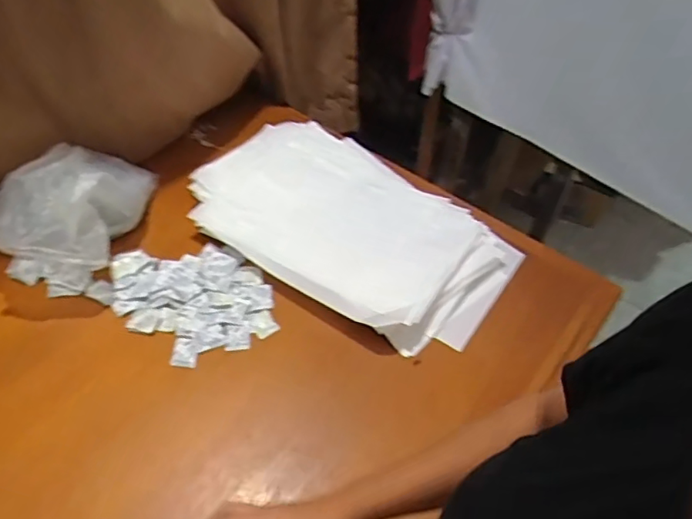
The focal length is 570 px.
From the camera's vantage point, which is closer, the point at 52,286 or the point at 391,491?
the point at 391,491

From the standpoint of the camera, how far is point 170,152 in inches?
38.63

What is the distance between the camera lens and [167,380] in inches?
27.20

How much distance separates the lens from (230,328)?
730 millimetres

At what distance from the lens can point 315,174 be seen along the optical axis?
921 millimetres

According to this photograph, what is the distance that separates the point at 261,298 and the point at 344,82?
580 mm

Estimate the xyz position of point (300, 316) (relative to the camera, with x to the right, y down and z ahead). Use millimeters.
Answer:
(-60, 76, 753)

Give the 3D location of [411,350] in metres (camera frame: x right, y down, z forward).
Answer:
(0.085, 0.118, 0.734)

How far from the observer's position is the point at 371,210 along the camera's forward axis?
0.87 m

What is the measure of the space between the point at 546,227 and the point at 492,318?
3.899 feet

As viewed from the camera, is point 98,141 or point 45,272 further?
point 98,141

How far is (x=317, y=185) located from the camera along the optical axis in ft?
2.98

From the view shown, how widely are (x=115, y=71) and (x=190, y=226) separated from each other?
235 millimetres

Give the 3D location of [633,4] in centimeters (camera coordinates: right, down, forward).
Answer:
(43.2, -38.5, 85.2)

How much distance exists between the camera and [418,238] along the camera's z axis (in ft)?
2.75

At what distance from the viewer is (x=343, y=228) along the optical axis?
841 millimetres

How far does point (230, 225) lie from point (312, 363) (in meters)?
0.23

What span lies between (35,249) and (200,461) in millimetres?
313

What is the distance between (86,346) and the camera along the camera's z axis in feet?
2.30

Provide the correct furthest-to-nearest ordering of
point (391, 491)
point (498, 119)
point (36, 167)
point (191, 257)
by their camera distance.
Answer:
1. point (498, 119)
2. point (191, 257)
3. point (36, 167)
4. point (391, 491)

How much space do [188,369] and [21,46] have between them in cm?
44.9

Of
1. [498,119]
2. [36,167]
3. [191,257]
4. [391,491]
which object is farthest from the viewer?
[498,119]
